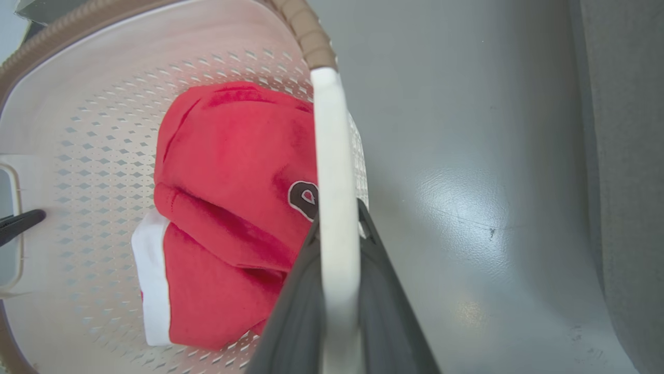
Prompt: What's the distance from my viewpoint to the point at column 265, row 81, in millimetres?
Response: 189 millimeters

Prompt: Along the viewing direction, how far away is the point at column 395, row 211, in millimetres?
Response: 214 millimeters

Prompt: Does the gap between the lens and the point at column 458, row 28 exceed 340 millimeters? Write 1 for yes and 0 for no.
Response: 0

